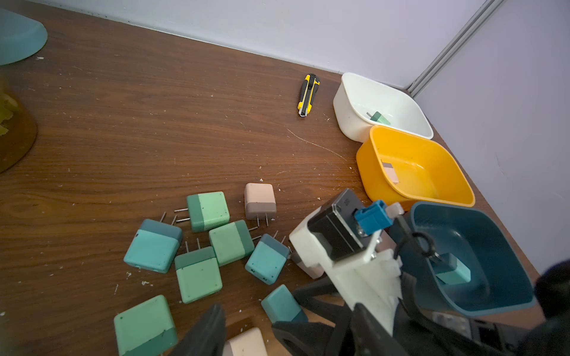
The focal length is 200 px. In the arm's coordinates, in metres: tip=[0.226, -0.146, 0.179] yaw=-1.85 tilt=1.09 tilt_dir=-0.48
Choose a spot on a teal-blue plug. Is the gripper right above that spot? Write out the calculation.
Teal-blue plug: pixel (281, 303)
Spot straight below the gripper: (232, 323)
Gap right in the image: about 0.044 m
Gap up in the image: about 0.017 m
Image right, in the arm's axes = (cos(yaw), sin(yaw)) = (cos(-1.85), sin(-1.85)) = (-0.276, -0.961)
Image up, in the arm's axes = (-sin(yaw), cos(yaw)) = (0.961, -0.276)
Move = gap right * image right + gap up * image up = 0.044 * (-0.276, -0.961) + 0.017 * (0.961, -0.276) = (0.004, -0.047) m
Target = tip + move = (0.226, -0.146) + (0.004, -0.047) = (0.230, -0.193) m
Distance to move = sqrt(0.004^2 + (-0.047)^2) = 0.047 m
Lined up (within 0.02 m)? 0.047 >= 0.02, so no
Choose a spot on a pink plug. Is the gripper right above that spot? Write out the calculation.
Pink plug: pixel (247, 342)
Spot straight below the gripper: (232, 323)
Gap right in the image: about 0.013 m
Gap up in the image: about -0.016 m
Image right, in the arm's axes = (cos(yaw), sin(yaw)) = (cos(-1.85), sin(-1.85)) = (-0.276, -0.961)
Image up, in the arm's axes = (-sin(yaw), cos(yaw)) = (0.961, -0.276)
Move = gap right * image right + gap up * image up = 0.013 * (-0.276, -0.961) + (-0.016) * (0.961, -0.276) = (-0.019, -0.008) m
Target = tip + move = (0.226, -0.146) + (-0.019, -0.008) = (0.207, -0.154) m
Distance to move = sqrt((-0.019)^2 + (-0.008)^2) = 0.021 m
Lined up (within 0.02 m)? 0.021 >= 0.02, so no
